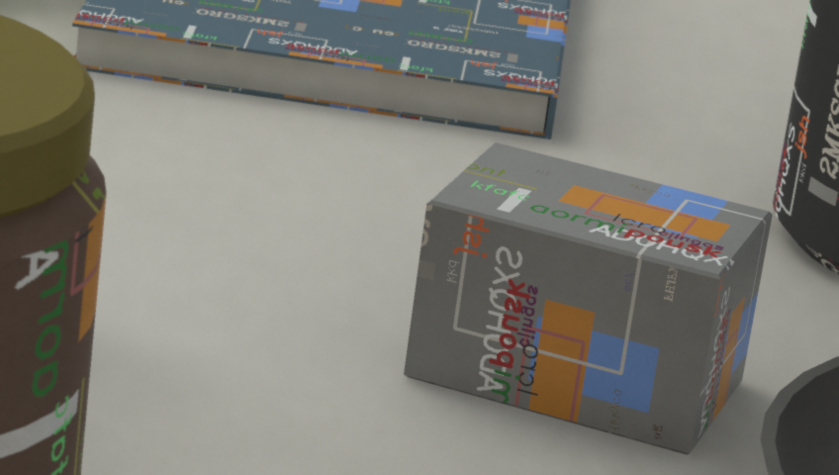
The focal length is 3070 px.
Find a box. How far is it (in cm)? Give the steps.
Position in the image: (587, 295)
Edges: (420, 255), (749, 338)
Apparent span = √((749 − 420)² + (338 − 255)²) = 339 px
Physical span ≈ 8.2 cm
Distance = focal length × physical span / apparent span = 3070 × 8.2 / 339 = 74.3 cm
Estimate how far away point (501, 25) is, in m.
0.902
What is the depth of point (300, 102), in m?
0.861
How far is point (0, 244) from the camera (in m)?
0.507
